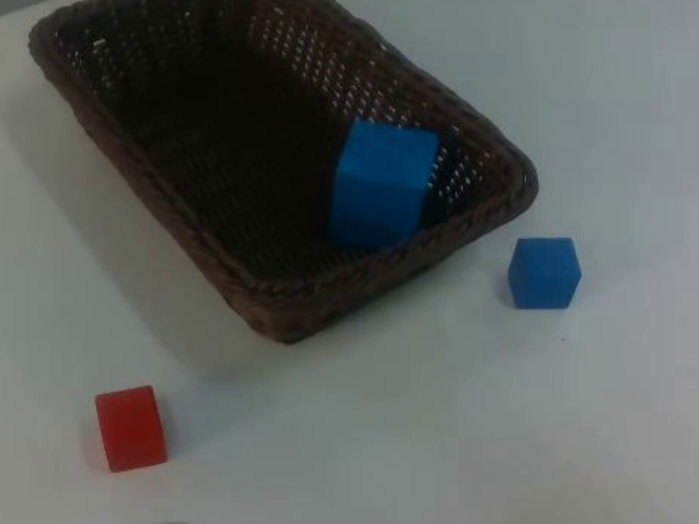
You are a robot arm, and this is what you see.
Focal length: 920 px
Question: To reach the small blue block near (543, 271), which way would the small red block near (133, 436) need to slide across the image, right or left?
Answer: right

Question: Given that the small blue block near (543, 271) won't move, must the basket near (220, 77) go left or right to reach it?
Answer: right

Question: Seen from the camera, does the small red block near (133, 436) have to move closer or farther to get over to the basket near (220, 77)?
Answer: farther

